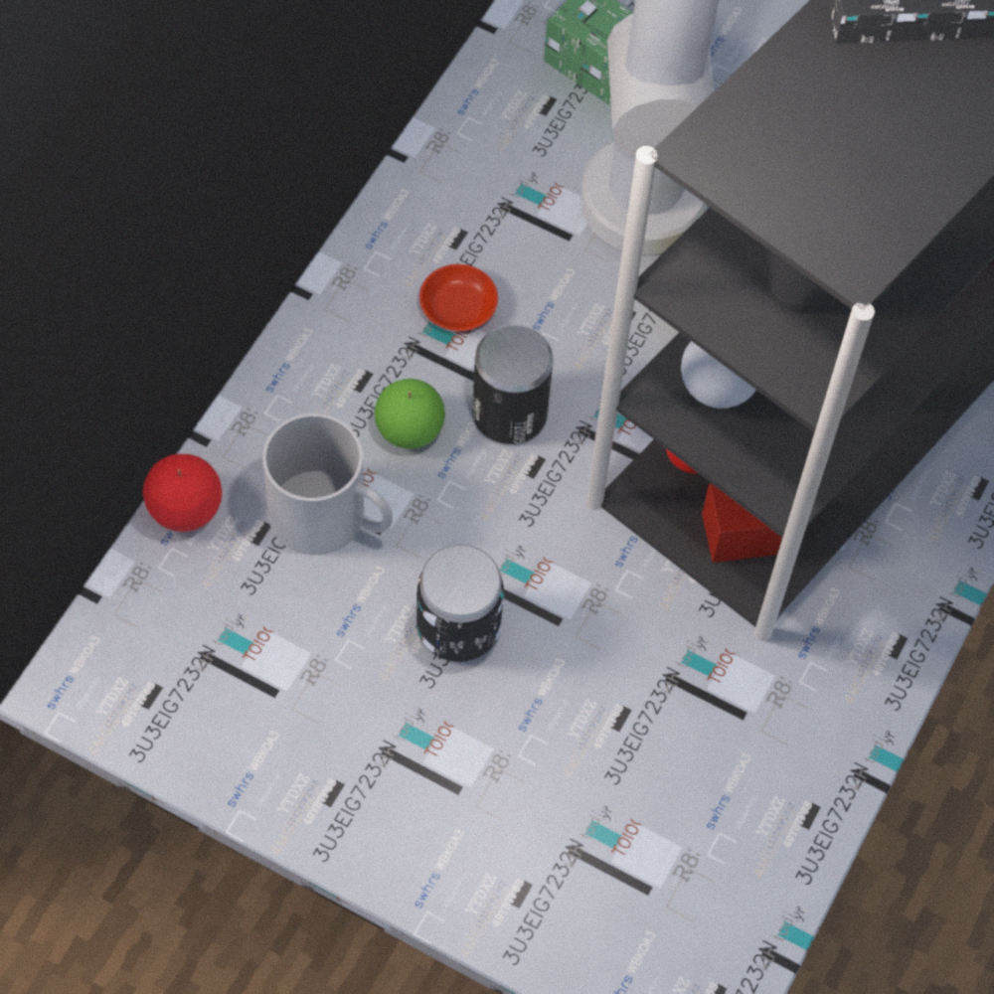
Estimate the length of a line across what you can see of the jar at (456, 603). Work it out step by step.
True span ~ 7.7 cm
Opposite edges: (416, 603), (502, 603)
Apparent span = 502 - 416 = 86 px
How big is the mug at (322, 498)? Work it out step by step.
True span ~ 13.6 cm
Opposite edges: (289, 418), (343, 547)
Apparent span = sqrt((343 - 289)**2 + (547 - 418)**2) = 140 px
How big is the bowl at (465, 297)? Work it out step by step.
True span ~ 7.7 cm
Opposite edges: (419, 297), (497, 297)
Apparent span = 497 - 419 = 78 px
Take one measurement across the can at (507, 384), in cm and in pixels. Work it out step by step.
True span ~ 7.2 cm
Opposite edges: (473, 381), (549, 388)
Apparent span = sqrt((549 - 473)**2 + (388 - 381)**2) = 76 px
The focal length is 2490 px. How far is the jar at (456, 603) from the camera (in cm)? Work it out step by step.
Distance = focal length * true span / apparent span = 2490 * 7.7 / 86 = 222.9 cm
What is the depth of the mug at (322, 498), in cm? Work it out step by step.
Distance = focal length * true span / apparent span = 2490 * 13.6 / 140 = 241.9 cm
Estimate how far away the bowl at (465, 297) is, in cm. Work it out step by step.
Distance = focal length * true span / apparent span = 2490 * 7.7 / 78 = 245.8 cm
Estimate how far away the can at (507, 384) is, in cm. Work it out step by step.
Distance = focal length * true span / apparent span = 2490 * 7.2 / 76 = 235.9 cm
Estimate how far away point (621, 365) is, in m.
2.154
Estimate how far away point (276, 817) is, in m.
2.234
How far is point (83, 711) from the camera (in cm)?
227.5
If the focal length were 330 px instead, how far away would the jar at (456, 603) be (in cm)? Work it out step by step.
Distance = focal length * true span / apparent span = 330 * 7.7 / 86 = 29.5 cm
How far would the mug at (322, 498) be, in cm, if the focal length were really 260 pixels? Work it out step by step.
Distance = focal length * true span / apparent span = 260 * 13.6 / 140 = 25.3 cm
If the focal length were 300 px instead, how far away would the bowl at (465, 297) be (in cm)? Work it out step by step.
Distance = focal length * true span / apparent span = 300 * 7.7 / 78 = 29.6 cm
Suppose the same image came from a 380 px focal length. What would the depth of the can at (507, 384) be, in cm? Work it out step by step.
Distance = focal length * true span / apparent span = 380 * 7.2 / 76 = 36.0 cm
